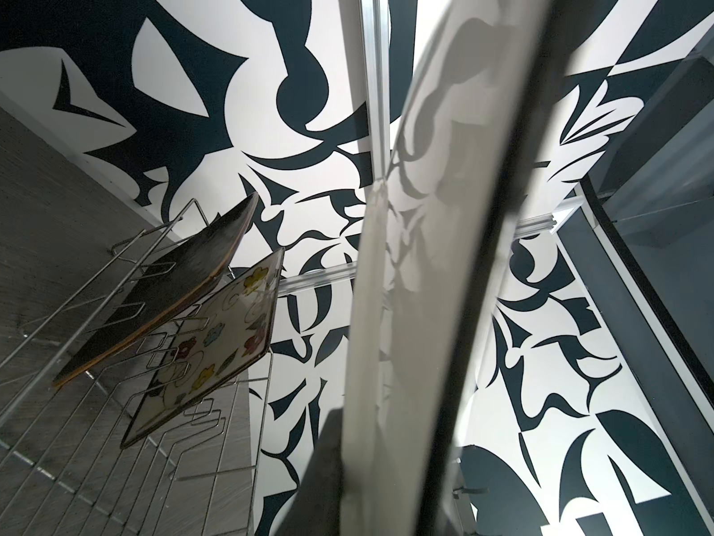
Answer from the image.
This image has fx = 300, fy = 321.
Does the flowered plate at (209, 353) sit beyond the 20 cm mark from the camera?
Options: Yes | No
Yes
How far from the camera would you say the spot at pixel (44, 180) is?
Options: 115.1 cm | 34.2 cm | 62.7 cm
34.2 cm
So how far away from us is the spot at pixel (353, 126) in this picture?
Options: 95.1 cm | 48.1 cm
48.1 cm
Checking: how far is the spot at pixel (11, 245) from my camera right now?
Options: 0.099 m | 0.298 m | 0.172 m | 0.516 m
0.298 m
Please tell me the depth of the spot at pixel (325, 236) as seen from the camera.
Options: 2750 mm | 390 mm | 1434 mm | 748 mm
748 mm
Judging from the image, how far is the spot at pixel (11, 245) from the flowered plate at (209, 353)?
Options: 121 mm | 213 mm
213 mm
